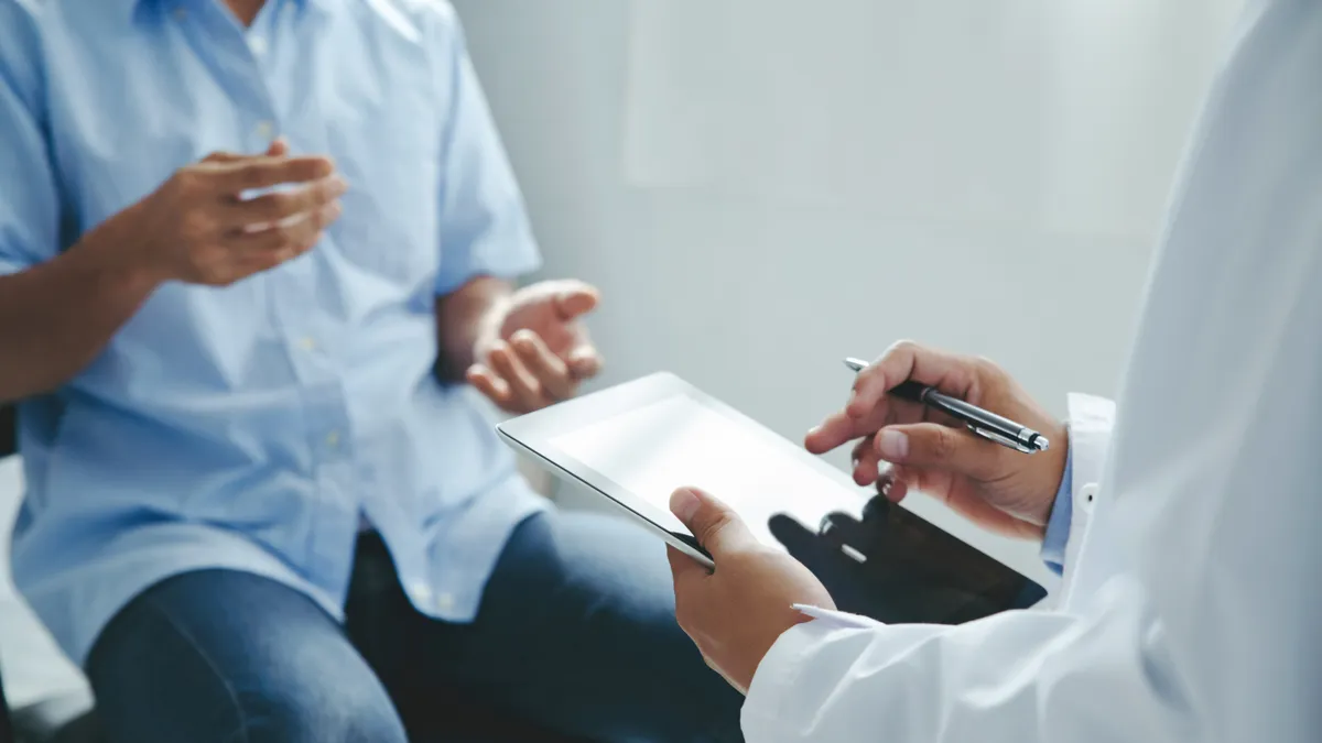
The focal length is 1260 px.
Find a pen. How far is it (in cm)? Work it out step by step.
Location: (966, 414)
Opposite edges: (845, 361), (1046, 448)
Size in pixels = √((1046 - 845)² + (448 - 361)²) = 219 px
Real size ≈ 11.0 cm
Distance = focal length · real size / size in pixels = 1260 · 11.0 / 219 = 63.3 cm
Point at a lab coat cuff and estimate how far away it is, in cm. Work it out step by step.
Location: (1085, 462)
Opposite edges: (1066, 579), (1093, 395)
Size in pixels = √((1093 - 1066)² + (579 - 395)²) = 186 px
Real size ≈ 9.8 cm
Distance = focal length · real size / size in pixels = 1260 · 9.8 / 186 = 66.4 cm
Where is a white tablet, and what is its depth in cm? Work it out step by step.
Location: (767, 500)
Opposite edges: (509, 421), (1032, 603)
Size in pixels = √((1032 - 509)² + (603 - 421)²) = 554 px
Real size ≈ 28.2 cm
Distance = focal length · real size / size in pixels = 1260 · 28.2 / 554 = 64.1 cm
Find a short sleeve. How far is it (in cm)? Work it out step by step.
Location: (476, 184)
Opposite edges: (452, 14), (489, 274)
Size in pixels = √((489 - 452)² + (274 - 14)²) = 263 px
Real size ≈ 19.7 cm
Distance = focal length · real size / size in pixels = 1260 · 19.7 / 263 = 94.4 cm
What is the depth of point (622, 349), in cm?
121.8
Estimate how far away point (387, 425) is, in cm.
85.4
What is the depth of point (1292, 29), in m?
0.394
